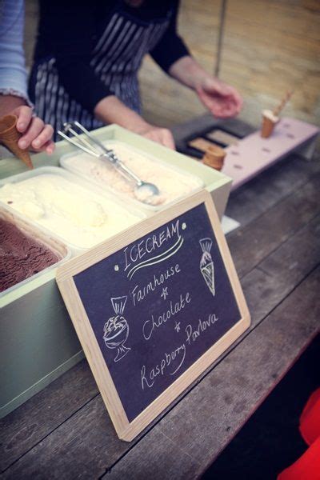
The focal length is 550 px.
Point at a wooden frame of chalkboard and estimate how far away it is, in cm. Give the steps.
Position in the image: (136, 301)
Endpoints: (114, 426), (203, 190)
Apparent size = √((203 − 114)² + (426 − 190)²) = 252 px
Real size ≈ 34.9 cm
Depth = focal length × real size / apparent size = 550 × 34.9 / 252 = 76.2 cm
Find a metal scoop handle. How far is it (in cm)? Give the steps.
Position in the image: (96, 152)
Endpoints: (65, 126), (142, 182)
Apparent size = √((142 − 65)² + (182 − 126)²) = 95 px
Real size ≈ 16.3 cm
Depth = focal length × real size / apparent size = 550 × 16.3 / 95 = 94.4 cm
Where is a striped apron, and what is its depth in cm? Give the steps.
Position in the image: (106, 67)
Endpoints: (39, 115), (169, 19)
Apparent size = √((169 − 39)² + (115 − 19)²) = 162 px
Real size ≈ 36.6 cm
Depth = focal length × real size / apparent size = 550 × 36.6 / 162 = 124.3 cm
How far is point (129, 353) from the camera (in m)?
0.735
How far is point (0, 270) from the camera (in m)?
0.713
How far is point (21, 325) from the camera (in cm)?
68.9
